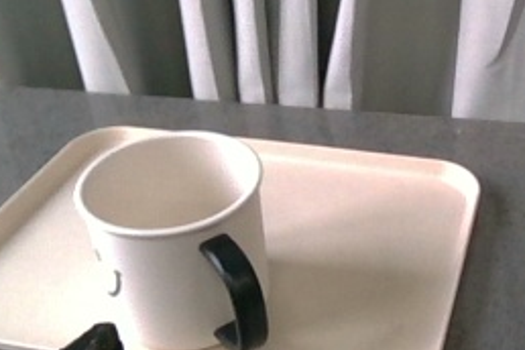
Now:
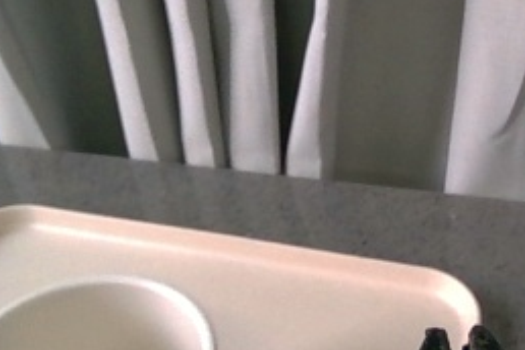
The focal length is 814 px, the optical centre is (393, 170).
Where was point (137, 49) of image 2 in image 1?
[206, 4]
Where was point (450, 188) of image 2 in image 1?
[456, 113]
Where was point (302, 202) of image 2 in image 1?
[336, 125]
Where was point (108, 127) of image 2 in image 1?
[175, 79]
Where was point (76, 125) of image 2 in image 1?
[148, 79]
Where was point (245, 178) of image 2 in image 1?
[290, 110]
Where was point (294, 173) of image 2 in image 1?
[329, 106]
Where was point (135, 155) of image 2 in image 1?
[199, 96]
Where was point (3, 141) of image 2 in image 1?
[91, 89]
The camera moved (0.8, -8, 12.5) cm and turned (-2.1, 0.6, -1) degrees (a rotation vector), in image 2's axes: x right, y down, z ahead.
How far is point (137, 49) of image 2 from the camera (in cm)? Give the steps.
Match in image 1: (206, 4)
Lens distortion: small
With the camera's turn undone = (206, 4) rotated by (2.1, -0.6, 1) degrees = (199, -31)
Shift in y = -31 - 49 = -80 px
Pixels from centre = -31 - 170 = -201 px
Depth = (focal length * move down - pixels from centre * move ahead) / shift = (814 * (-8) - (-201) * 12.5) / (-80) = (-6512 - (-2512.5)) / (-80) = -3999.5 / (-80) = 50.0 cm
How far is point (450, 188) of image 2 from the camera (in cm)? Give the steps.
Match in image 1: (456, 113)
Lens distortion: small
With the camera's turn undone = (456, 113) rotated by (2.1, -0.6, 1) degrees = (449, 84)
Shift in y = 84 - 188 = -104 px
Pixels from centre = 84 - 170 = -86 px
Depth = (focal length * move down - pixels from centre * move ahead) / shift = (814 * (-8) - (-86) * 12.5) / (-104) = (-6512 - (-1075)) / (-104) = -5437 / (-104) = 52.3 cm
